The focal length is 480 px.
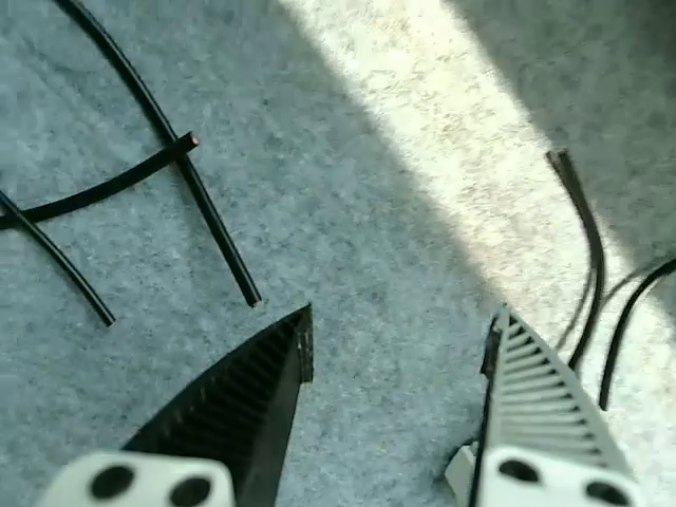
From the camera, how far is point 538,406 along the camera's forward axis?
89 millimetres

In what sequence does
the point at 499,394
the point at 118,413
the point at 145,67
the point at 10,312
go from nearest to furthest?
the point at 499,394, the point at 145,67, the point at 10,312, the point at 118,413

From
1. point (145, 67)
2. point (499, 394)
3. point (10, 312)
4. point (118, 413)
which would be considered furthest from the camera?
point (118, 413)

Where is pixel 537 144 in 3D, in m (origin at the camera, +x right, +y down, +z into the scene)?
(0.079, -0.043, 0.191)

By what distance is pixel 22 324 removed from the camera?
19.0 centimetres

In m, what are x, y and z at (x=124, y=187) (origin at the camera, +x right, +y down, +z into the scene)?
(-0.078, -0.024, 0.174)

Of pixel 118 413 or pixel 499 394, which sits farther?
pixel 118 413

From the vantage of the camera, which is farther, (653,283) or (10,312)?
(653,283)

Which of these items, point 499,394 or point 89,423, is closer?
point 499,394

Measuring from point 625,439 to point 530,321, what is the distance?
0.090 meters

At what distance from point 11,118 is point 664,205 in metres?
0.259

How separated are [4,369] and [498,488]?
0.204m

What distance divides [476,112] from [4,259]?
189 mm

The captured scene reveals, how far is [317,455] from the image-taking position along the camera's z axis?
0.741ft

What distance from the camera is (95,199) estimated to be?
0.176 metres

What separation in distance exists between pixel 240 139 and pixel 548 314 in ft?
0.498

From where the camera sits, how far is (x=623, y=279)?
0.212m

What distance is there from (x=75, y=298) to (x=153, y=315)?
3.0 cm

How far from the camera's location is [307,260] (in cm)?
19.4

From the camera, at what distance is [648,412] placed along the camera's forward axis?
236 mm

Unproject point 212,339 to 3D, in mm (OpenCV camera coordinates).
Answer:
(-53, 36, 201)

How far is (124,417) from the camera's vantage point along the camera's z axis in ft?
0.688

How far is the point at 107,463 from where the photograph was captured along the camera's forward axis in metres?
0.074
